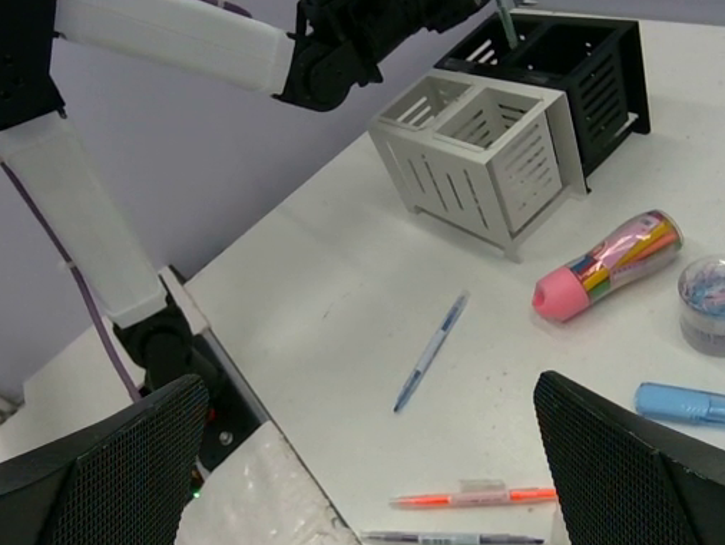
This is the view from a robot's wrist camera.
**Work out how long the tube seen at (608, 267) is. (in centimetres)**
I'd guess 13.4 centimetres.

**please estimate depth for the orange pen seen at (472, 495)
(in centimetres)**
43.3 centimetres, roughly.

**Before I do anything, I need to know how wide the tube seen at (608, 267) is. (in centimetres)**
Close to 3.9 centimetres.

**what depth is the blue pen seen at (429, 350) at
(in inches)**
21.4 inches, roughly.

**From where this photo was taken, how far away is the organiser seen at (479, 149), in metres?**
Somewhere near 0.496 metres.

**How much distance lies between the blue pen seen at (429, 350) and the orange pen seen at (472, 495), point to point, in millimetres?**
Around 153 millimetres.

